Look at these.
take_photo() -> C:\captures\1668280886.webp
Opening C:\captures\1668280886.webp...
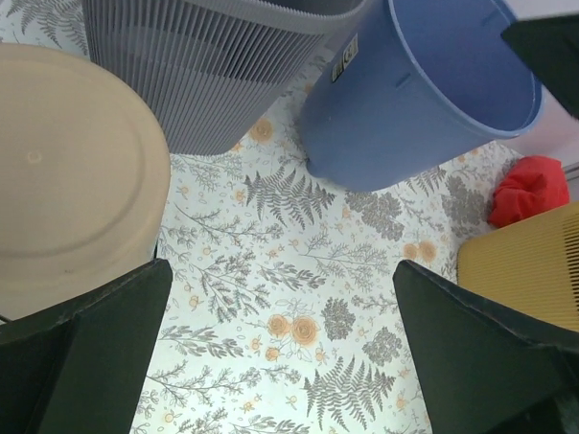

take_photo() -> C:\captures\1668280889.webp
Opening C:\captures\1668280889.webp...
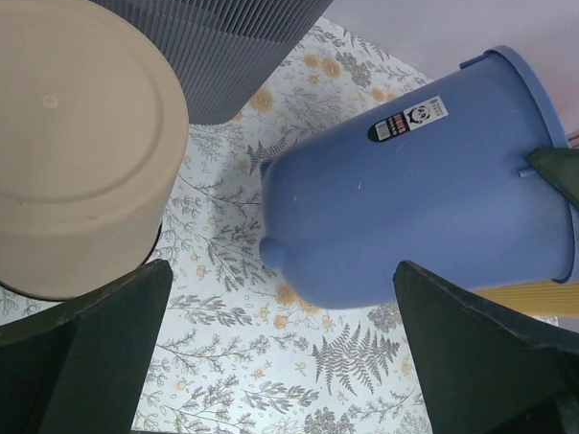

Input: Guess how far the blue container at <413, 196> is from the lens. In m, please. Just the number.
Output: 0.313
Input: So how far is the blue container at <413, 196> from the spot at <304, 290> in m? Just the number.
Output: 0.147
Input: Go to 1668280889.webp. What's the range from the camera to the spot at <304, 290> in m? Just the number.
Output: 0.383
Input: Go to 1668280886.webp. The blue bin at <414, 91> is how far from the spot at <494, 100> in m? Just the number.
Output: 0.197
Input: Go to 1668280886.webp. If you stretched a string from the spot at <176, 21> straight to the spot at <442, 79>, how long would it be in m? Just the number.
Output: 0.425
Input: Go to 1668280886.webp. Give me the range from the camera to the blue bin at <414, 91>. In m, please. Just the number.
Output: 0.378
